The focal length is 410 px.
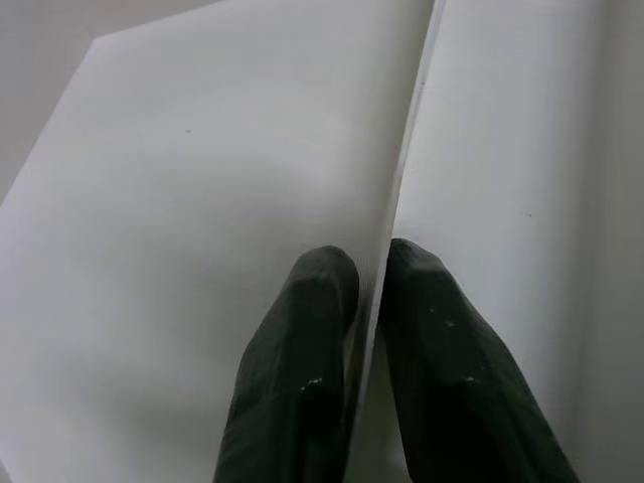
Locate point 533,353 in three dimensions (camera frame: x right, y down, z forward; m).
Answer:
(0.045, 0.025, 0.090)

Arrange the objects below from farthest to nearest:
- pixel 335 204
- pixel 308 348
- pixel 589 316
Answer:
pixel 335 204, pixel 589 316, pixel 308 348

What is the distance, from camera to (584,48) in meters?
0.125

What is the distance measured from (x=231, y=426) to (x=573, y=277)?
0.269 feet

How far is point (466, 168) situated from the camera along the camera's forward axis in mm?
115

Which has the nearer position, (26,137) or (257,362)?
(257,362)

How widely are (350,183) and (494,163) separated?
4.1 centimetres

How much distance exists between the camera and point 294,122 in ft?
0.457

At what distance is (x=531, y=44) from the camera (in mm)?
129

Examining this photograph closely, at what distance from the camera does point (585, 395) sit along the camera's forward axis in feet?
0.269

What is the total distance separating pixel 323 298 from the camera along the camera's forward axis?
0.068 m

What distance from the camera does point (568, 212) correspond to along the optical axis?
0.103 m

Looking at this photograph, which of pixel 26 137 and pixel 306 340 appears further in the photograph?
pixel 26 137

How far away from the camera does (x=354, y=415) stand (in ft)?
0.234

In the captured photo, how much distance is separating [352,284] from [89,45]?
0.221 m

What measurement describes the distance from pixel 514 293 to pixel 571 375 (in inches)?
0.82

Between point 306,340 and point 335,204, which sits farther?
point 335,204

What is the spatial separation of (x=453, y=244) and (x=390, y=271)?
35mm

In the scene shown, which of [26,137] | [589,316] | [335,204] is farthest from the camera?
[26,137]

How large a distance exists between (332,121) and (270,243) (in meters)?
0.046

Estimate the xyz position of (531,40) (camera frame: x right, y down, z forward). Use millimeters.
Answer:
(64, -63, 129)

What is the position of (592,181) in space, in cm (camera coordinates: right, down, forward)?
(6.7, -1.5, 10.5)

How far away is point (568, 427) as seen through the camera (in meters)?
0.081
